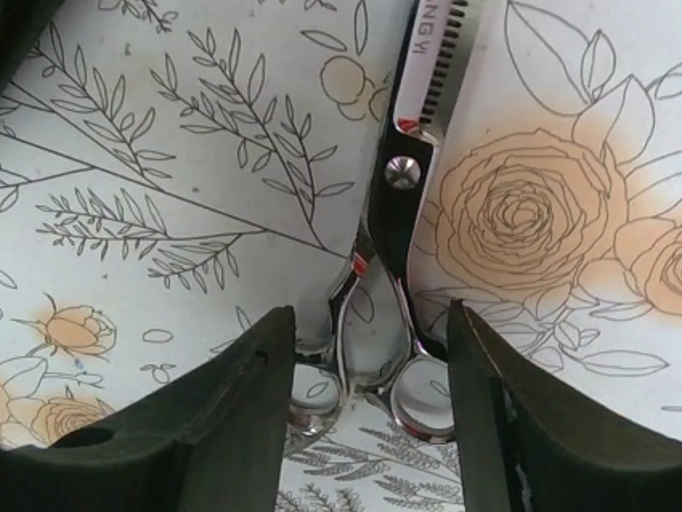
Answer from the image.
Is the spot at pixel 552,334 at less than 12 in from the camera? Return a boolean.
true
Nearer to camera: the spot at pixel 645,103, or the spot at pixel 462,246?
Pretty sure it's the spot at pixel 645,103.
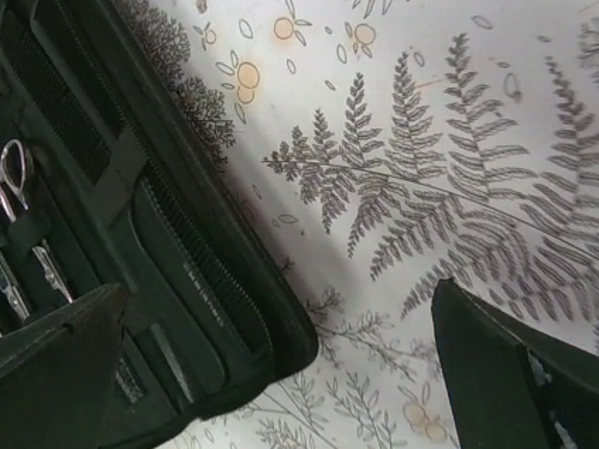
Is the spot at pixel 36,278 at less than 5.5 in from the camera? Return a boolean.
false
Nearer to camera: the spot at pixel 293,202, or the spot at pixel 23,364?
Pretty sure it's the spot at pixel 23,364.
